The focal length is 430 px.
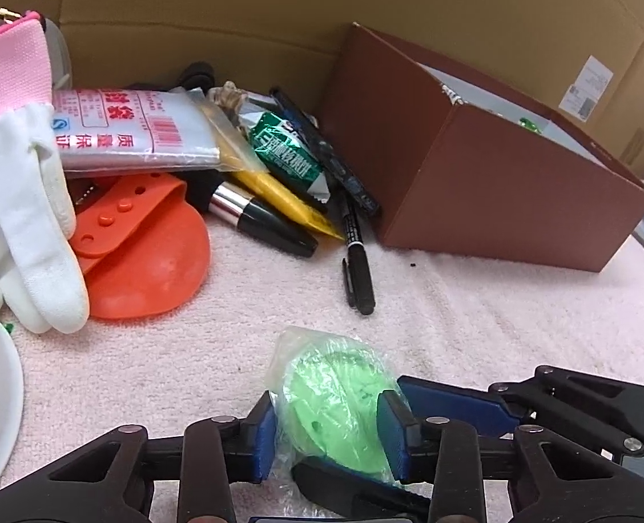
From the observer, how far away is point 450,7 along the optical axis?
34.4cm

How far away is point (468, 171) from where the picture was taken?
24.3cm

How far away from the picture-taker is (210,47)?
1.016 feet

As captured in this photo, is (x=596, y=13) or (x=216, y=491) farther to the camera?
(x=596, y=13)

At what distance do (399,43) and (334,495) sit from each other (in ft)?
1.21

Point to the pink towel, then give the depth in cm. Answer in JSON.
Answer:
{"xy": [515, 324], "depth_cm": 26.1}

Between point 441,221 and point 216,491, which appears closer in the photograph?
point 216,491

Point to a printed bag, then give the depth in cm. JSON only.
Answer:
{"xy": [133, 130], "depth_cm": 19.9}

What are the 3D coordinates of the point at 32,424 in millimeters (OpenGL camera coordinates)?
(-108, -57, -123)

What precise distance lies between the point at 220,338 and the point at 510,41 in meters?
0.42

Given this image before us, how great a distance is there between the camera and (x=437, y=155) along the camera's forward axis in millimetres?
231

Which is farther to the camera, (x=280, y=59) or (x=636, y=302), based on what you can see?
(x=636, y=302)

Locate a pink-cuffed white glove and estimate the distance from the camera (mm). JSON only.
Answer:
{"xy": [1, 186], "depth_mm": 145}

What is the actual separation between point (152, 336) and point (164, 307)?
0.01 metres

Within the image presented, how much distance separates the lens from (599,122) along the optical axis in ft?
1.71

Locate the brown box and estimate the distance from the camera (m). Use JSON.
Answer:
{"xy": [486, 186], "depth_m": 0.256}

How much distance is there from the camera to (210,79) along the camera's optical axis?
0.30 m

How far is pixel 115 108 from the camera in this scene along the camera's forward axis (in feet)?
0.67

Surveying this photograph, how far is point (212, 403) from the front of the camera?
0.16 m

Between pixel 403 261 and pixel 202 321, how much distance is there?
0.454ft

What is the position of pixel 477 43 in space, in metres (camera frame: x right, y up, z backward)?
(0.158, 0.229, -0.381)
